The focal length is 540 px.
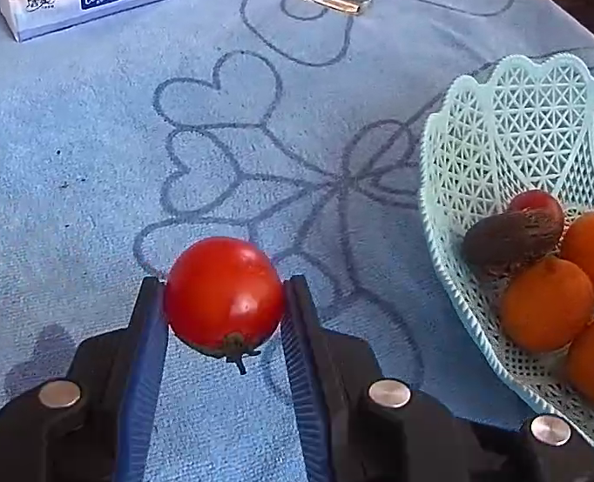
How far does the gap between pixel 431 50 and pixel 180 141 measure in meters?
0.185

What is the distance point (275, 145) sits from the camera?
262mm

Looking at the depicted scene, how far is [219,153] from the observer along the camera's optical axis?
0.254 m

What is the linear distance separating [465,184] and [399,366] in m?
0.086

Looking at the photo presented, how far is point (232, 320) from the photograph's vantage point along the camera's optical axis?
0.362ft

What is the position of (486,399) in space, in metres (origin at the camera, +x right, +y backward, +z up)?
(0.075, -0.195, -0.063)

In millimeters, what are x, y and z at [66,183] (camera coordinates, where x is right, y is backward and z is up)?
(-107, -232, 25)

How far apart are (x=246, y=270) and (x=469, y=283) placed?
122 millimetres

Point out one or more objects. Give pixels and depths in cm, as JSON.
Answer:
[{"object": "mint lattice basket", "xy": [561, 122], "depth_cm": 25.8}, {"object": "red tomato", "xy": [223, 297], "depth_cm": 11.0}]

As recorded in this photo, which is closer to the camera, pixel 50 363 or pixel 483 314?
pixel 50 363

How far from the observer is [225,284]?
11.2 centimetres

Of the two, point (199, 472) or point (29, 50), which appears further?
point (29, 50)

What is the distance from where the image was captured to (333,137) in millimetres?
272

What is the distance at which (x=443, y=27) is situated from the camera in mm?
352

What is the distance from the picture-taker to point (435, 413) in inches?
3.14

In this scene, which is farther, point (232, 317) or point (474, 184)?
point (474, 184)

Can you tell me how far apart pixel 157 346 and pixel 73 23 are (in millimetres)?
279

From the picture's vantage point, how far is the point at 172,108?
10.55 inches
